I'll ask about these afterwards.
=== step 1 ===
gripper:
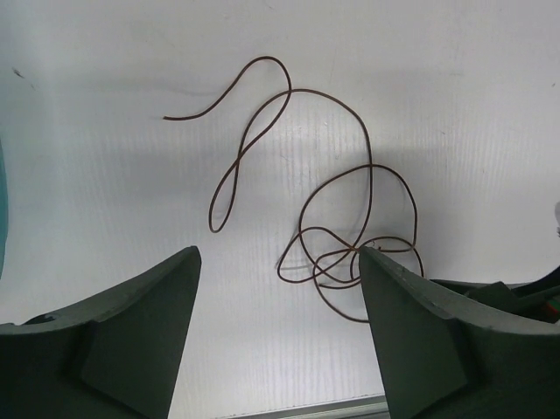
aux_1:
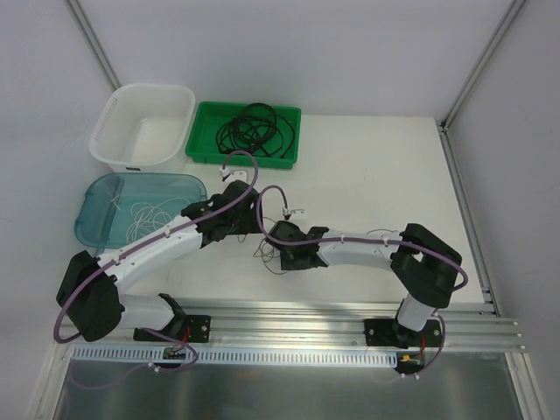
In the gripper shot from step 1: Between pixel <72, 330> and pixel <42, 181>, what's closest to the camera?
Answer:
Pixel <72, 330>.
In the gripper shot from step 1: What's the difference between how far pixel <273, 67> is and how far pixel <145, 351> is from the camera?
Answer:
0.141 metres.
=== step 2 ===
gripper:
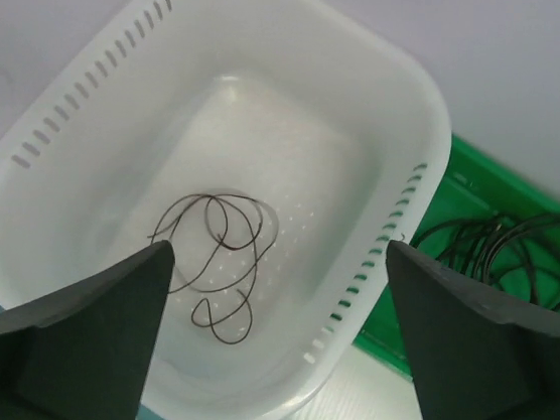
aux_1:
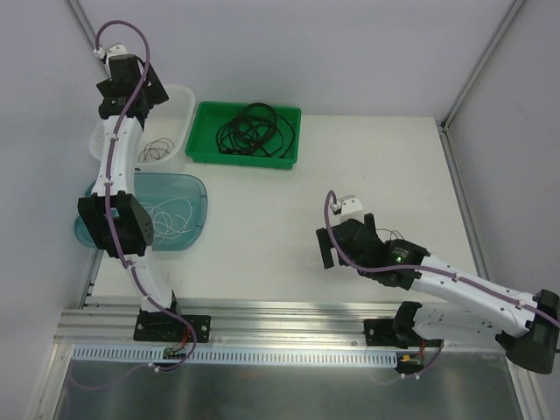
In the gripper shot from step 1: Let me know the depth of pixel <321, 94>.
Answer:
0.242 metres.
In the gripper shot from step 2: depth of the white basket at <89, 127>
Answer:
0.337 metres.
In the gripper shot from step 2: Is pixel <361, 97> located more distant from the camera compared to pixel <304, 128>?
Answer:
No.
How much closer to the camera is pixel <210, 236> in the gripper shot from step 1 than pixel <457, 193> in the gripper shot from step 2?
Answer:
0.233 metres.
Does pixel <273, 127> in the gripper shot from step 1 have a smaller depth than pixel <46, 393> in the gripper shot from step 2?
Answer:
No.
